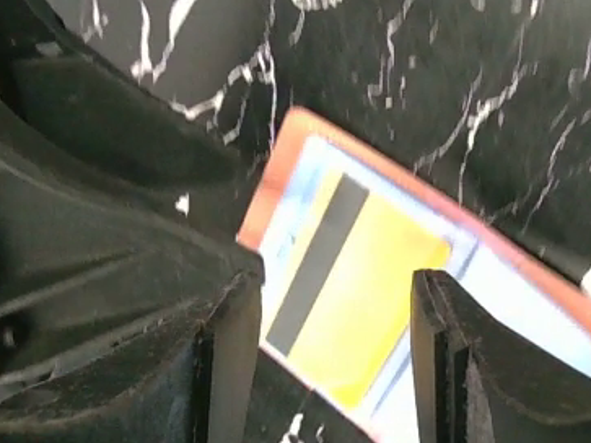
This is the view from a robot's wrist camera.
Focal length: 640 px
I want to know how far the surface at [157, 398] is from the camera. Answer in a sentence.
In this image, the depth of the surface at [157, 398] is roughly 7.9 cm.
What's the spatial distance between the surface at [453, 207] and the surface at [46, 401]? Answer in a sentence.
Between the surface at [453, 207] and the surface at [46, 401], the distance is 16.7 cm.
Next: the surface at [59, 49] or the surface at [62, 359], which is closer to the camera? Answer in a sentence.
Between the surface at [59, 49] and the surface at [62, 359], the one closer to the camera is the surface at [62, 359].
I need to know if the surface at [31, 267] is closer than 41 cm to the camera. Return a boolean.
true
The surface at [453, 207] is how far from the camera? Answer in a sentence.
The surface at [453, 207] has a depth from the camera of 21.9 cm.
Estimate the camera's range to the surface at [46, 401]. Answer in a sentence.
In camera coordinates, the surface at [46, 401] has a depth of 7.6 cm.
What distance is the surface at [529, 207] from the camera at? Answer in a sentence.
By my estimate, the surface at [529, 207] is 20.6 cm from the camera.
How far is the surface at [157, 398] from the surface at [62, 359]? Answer in a sentence.
The Euclidean distance from the surface at [157, 398] to the surface at [62, 359] measures 11.7 cm.
